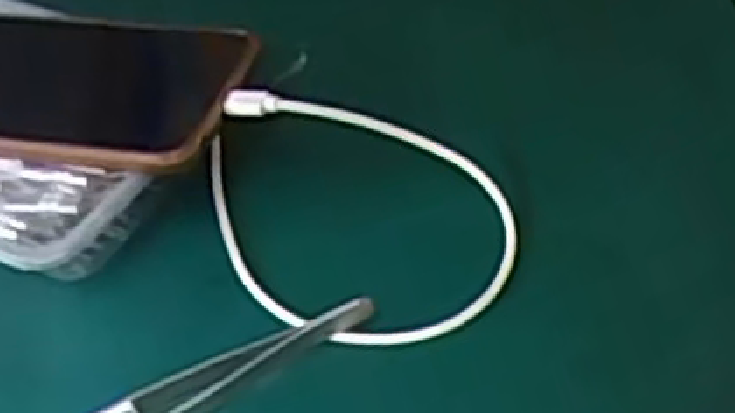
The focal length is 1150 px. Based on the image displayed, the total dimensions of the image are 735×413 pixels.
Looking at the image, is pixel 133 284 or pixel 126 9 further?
pixel 126 9

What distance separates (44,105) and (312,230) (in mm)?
241

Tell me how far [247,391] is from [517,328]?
96 mm

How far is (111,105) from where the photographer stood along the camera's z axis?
0.66m

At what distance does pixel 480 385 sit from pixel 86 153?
17.5 centimetres

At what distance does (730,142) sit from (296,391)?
0.20 m

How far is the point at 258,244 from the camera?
46.9 centimetres

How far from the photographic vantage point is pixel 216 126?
1.511 feet

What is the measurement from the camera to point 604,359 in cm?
39.6

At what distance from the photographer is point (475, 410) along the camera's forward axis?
0.40 meters

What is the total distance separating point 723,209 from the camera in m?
0.42

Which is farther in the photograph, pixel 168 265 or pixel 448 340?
pixel 168 265

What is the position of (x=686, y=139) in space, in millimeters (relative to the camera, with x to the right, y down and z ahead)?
(135, -29, 474)

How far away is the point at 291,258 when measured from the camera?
18.42 inches

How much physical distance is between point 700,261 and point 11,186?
0.872 feet

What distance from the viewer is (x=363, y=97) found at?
556mm

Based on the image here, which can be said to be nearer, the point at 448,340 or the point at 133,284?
the point at 448,340

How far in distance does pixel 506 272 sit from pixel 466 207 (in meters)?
0.04

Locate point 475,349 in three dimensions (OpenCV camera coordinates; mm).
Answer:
(38, 51, 407)

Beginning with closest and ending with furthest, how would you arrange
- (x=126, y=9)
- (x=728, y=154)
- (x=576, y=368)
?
(x=576, y=368), (x=728, y=154), (x=126, y=9)

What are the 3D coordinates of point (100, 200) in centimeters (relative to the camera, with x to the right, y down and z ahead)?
(-10.0, -0.2, 46.3)

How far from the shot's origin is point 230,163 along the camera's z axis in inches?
18.52

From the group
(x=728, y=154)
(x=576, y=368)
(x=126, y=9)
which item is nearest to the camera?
(x=576, y=368)
